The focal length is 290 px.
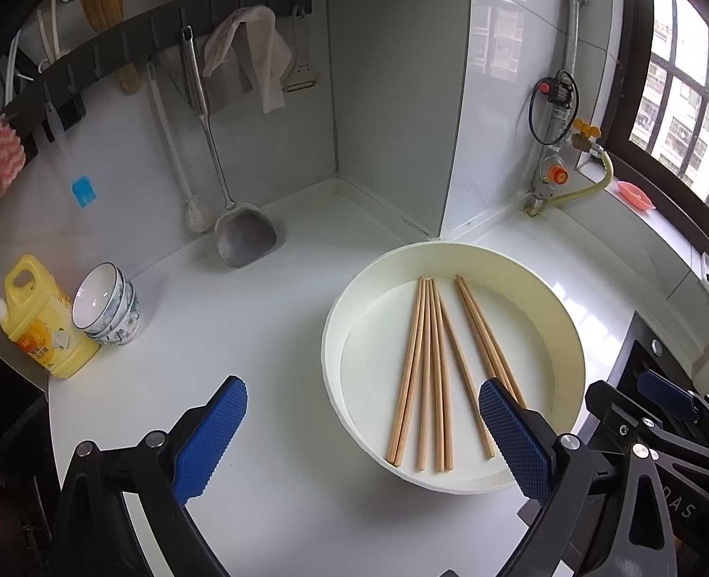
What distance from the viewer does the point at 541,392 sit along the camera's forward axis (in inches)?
10.82

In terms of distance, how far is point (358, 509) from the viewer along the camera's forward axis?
0.23 meters

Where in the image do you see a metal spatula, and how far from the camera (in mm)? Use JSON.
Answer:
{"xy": [243, 232], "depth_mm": 419}

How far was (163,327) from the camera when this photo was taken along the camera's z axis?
1.267 feet

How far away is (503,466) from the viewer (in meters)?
0.23

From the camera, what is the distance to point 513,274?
0.34 m

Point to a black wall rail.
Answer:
(141, 33)

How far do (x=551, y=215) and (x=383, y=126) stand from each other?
0.40 meters

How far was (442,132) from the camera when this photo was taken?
0.31 m

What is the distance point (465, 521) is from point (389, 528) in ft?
0.27

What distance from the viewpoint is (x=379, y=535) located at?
0.21 meters

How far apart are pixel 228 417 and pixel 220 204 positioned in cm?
43.5

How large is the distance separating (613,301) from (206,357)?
2.246ft

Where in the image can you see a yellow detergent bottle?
[44, 322]

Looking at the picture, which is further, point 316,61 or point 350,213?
point 350,213

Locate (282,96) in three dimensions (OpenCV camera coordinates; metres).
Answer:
(-0.103, -0.269, 0.336)

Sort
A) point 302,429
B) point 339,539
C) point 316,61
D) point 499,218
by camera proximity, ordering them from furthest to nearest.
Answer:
1. point 499,218
2. point 316,61
3. point 302,429
4. point 339,539

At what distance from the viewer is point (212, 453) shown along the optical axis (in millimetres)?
76

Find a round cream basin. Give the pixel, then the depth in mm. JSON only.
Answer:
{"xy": [543, 308], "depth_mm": 316}

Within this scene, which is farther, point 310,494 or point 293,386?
point 293,386

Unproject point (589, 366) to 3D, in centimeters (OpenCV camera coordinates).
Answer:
(34.1, 11.1, 30.8)
